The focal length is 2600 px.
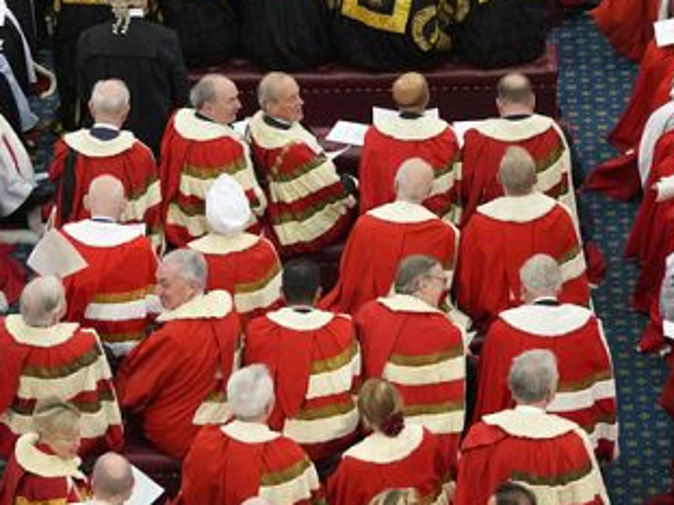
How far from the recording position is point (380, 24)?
41.8 ft

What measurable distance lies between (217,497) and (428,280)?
4.22 ft

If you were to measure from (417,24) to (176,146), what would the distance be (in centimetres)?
152

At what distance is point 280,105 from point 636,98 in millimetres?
2255

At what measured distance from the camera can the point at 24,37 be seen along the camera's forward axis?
13.5m

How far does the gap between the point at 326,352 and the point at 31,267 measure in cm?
151

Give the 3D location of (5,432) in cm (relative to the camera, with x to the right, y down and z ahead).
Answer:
(-140, 76, 1105)

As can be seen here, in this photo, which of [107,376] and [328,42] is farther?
[328,42]

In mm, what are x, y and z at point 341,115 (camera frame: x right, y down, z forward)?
(22, -688, 13109)

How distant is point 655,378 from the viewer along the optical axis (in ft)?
39.8

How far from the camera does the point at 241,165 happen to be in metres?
11.8

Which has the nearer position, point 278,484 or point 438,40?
point 278,484

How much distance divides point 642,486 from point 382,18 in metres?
2.72

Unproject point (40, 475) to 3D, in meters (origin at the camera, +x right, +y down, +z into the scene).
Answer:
(-1.15, 0.86, 10.11)

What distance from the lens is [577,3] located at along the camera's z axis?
1436 centimetres

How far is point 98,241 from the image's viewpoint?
11.2 m

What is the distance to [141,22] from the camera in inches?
493

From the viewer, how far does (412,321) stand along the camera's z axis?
10690mm

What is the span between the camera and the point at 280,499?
10.1 m

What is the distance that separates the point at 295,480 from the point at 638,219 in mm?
3115
